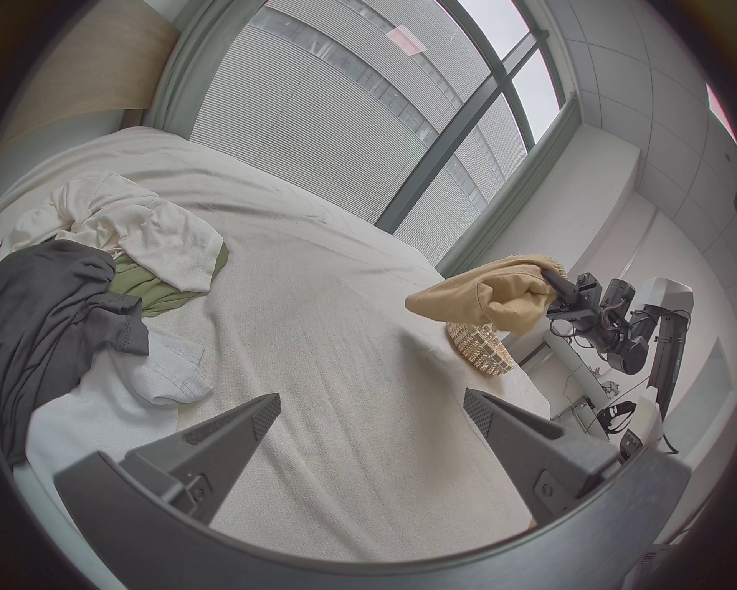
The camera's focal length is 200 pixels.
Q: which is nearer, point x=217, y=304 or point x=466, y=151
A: Point x=217, y=304 is closer to the camera.
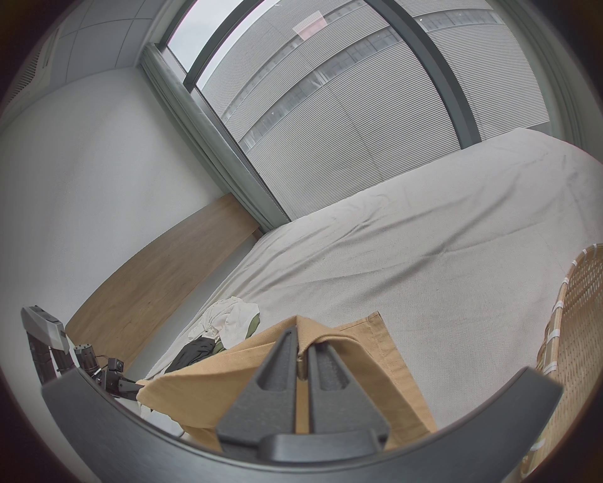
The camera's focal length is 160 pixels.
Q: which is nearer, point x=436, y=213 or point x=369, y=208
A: Point x=436, y=213 is closer to the camera.
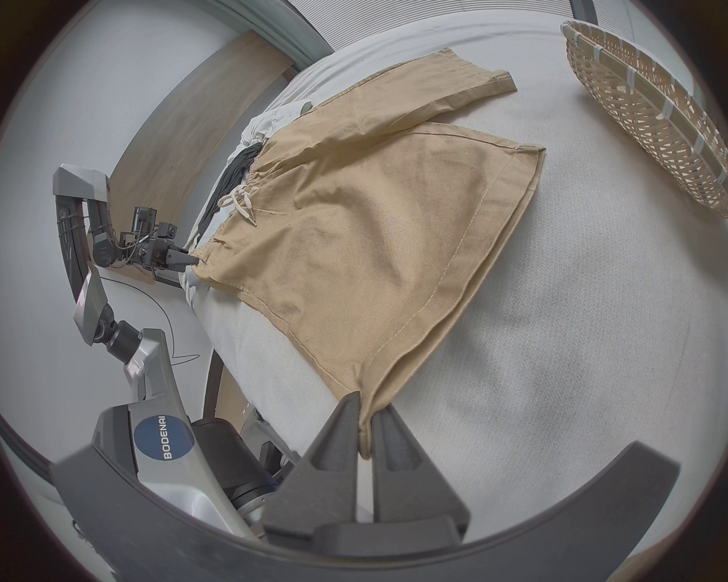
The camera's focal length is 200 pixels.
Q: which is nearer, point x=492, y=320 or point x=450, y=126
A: Point x=492, y=320 is closer to the camera.
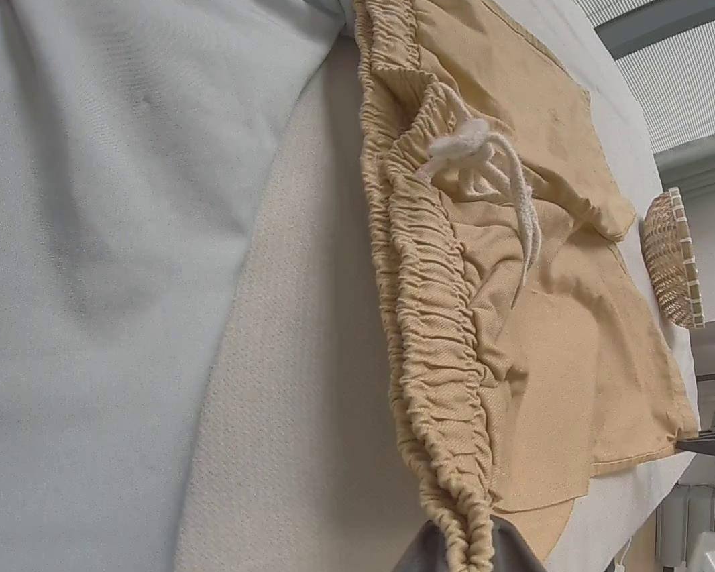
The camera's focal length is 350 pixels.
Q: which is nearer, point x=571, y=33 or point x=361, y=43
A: Point x=361, y=43 is closer to the camera.
